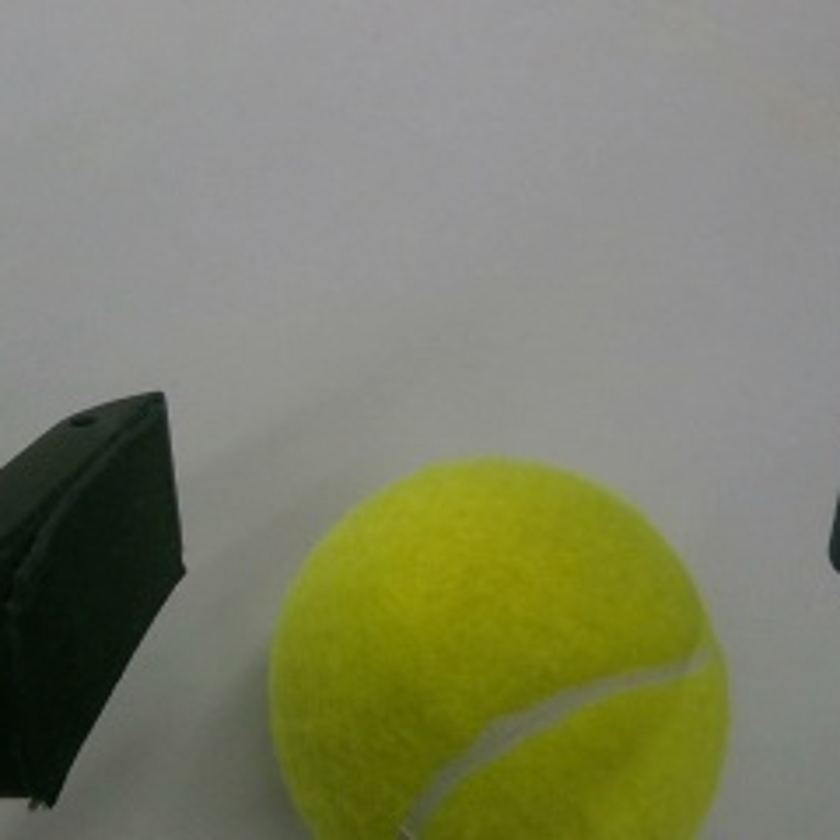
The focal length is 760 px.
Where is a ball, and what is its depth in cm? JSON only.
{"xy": [502, 656], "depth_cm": 8.7}
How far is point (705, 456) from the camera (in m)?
0.185
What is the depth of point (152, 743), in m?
0.128
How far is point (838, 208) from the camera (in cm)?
23.7
